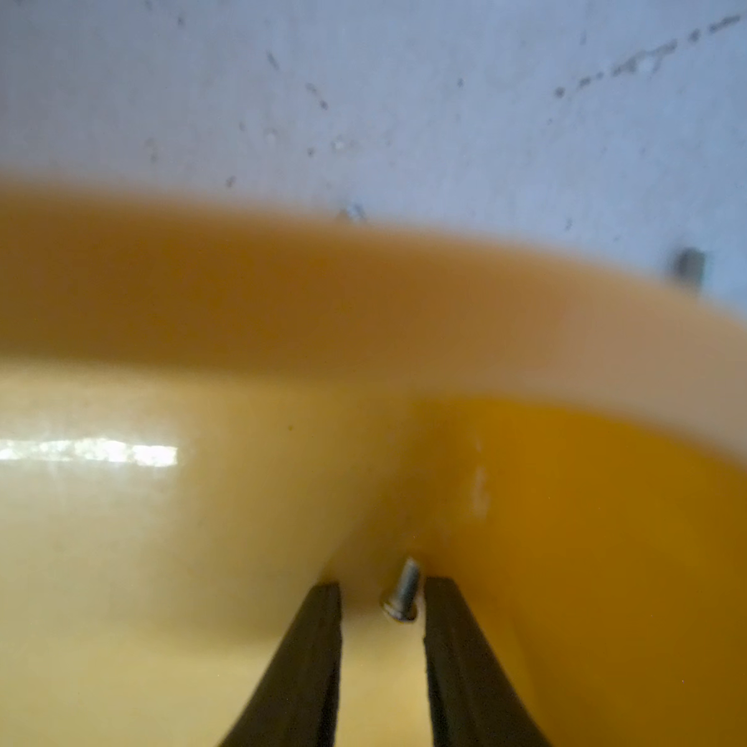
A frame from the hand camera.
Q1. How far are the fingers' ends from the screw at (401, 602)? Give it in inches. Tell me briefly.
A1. About 0.2 inches from the screw at (401, 602).

